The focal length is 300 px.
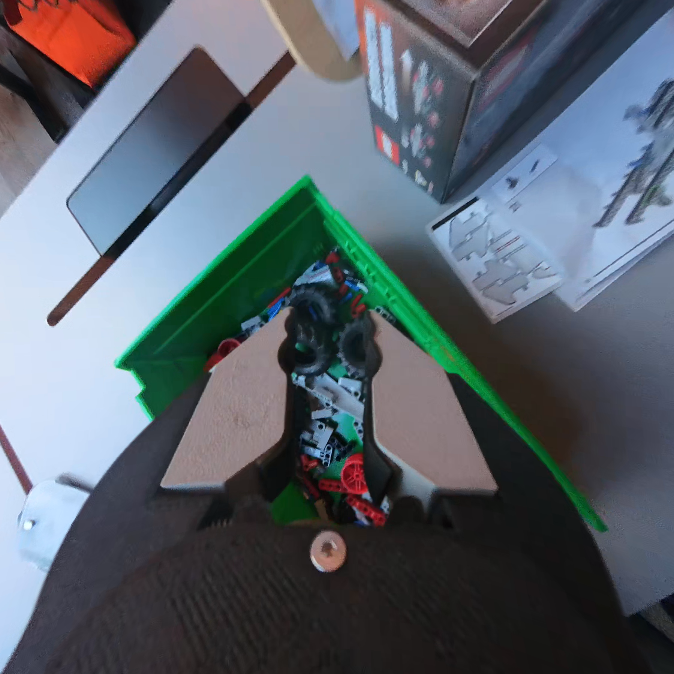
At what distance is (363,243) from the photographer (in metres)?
0.200

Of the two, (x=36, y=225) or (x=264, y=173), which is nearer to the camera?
(x=264, y=173)

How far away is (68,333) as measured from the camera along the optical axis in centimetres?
38.0

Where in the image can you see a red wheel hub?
[355, 475]

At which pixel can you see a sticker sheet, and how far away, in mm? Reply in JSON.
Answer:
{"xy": [493, 253], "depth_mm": 276}

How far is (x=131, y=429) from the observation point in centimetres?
35.8

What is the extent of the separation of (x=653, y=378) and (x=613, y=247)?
0.111 meters

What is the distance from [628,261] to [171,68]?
506 mm

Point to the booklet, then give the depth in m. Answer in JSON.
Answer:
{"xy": [614, 198], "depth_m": 0.250}

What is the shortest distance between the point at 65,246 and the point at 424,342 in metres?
0.459

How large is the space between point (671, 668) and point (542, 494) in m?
0.475

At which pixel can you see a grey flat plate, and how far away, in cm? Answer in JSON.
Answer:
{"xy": [159, 144], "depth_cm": 35.6}

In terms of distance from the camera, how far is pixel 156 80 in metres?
0.357

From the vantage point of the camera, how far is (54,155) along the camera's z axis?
0.390 meters

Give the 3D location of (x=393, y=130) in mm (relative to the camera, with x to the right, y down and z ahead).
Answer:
(46, -167, 248)

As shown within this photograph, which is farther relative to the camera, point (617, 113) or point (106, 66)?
point (106, 66)

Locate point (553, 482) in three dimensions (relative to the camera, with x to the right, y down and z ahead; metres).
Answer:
(0.046, 0.031, 0.064)

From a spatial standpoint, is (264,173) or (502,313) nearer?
(502,313)

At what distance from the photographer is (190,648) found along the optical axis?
0.129 feet

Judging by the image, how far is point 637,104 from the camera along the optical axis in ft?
0.777

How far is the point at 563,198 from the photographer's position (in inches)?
10.30
